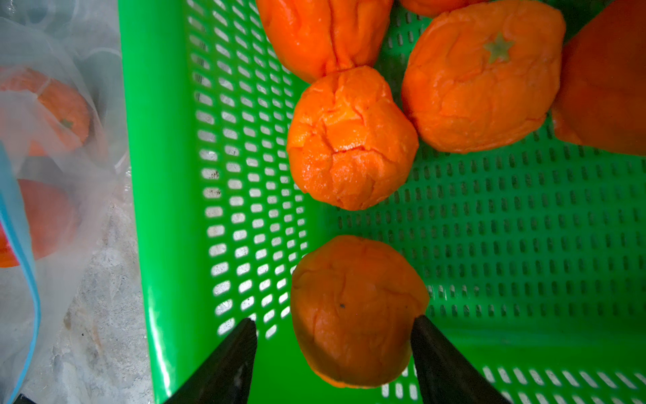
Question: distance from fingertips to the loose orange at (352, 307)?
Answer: My estimate: 0.014 metres.

